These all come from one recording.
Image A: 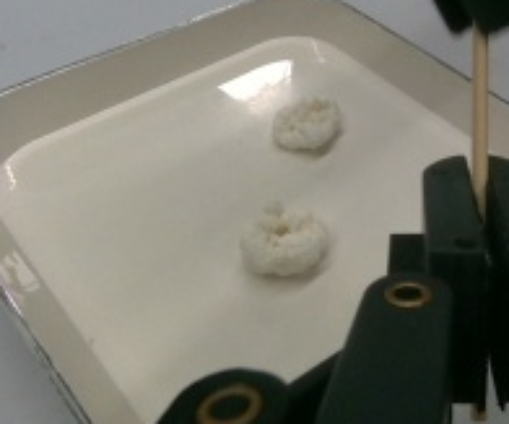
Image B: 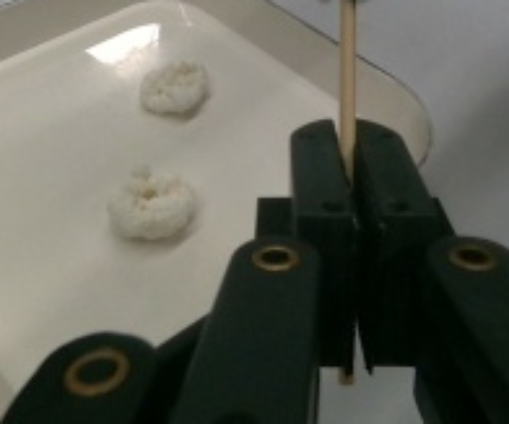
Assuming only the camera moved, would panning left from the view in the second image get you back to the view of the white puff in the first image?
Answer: Yes
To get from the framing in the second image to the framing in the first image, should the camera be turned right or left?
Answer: Left
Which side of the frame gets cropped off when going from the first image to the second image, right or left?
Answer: Left
